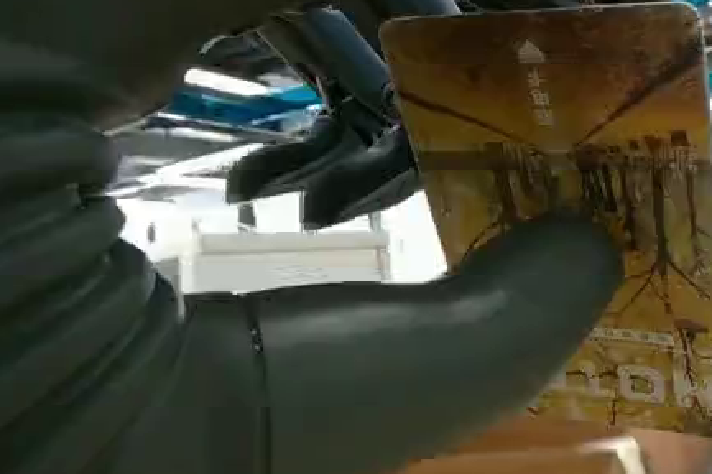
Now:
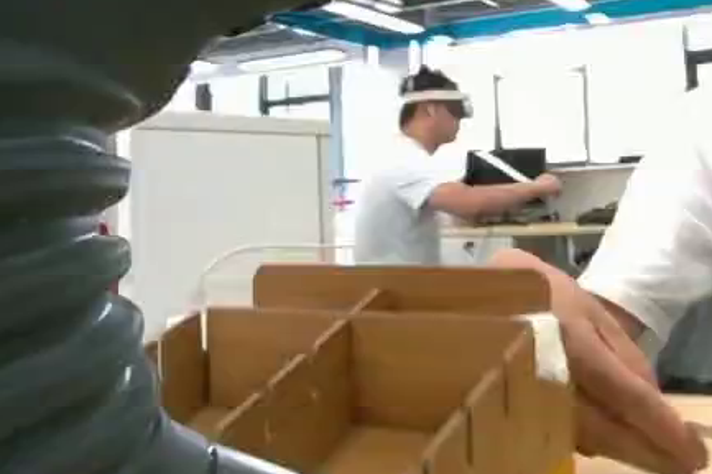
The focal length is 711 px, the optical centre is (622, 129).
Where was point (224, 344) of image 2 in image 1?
out of view
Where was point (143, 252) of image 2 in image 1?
hidden
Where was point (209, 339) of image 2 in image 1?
out of view
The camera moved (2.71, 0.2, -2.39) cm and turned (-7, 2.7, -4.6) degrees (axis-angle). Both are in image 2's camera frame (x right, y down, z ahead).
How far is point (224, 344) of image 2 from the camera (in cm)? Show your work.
Same point in image 1: out of view, so can't triangulate
Depth ≈ 37.6 cm
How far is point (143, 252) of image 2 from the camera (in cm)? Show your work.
Same point in image 1: hidden, so can't triangulate
Depth ≈ 53.0 cm
